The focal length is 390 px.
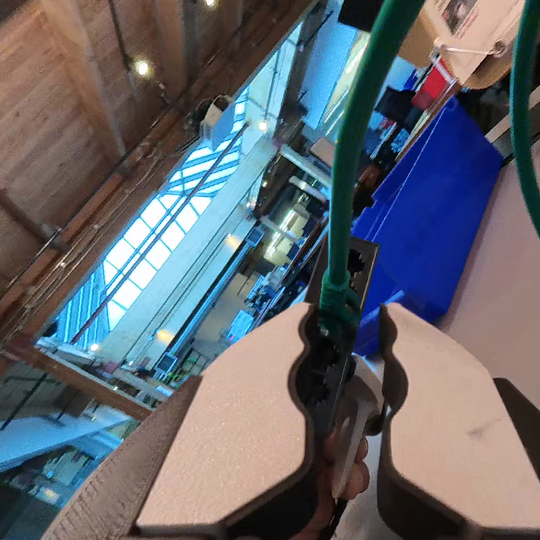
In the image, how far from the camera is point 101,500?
0.223 ft

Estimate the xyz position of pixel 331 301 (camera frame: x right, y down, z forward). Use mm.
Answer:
(22, 11, 130)

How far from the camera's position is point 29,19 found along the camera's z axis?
12.303ft

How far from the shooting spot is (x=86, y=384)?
514.8cm

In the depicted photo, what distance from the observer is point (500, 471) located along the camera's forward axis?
59 mm

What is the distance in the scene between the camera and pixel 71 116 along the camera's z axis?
4766mm

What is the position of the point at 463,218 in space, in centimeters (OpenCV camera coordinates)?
(21.8, -5.6, 41.5)

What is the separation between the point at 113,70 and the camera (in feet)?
16.069

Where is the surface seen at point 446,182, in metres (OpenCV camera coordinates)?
(0.199, -0.095, 0.423)

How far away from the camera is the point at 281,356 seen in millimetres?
100

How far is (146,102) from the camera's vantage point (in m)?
5.774

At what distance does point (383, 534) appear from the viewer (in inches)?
9.22
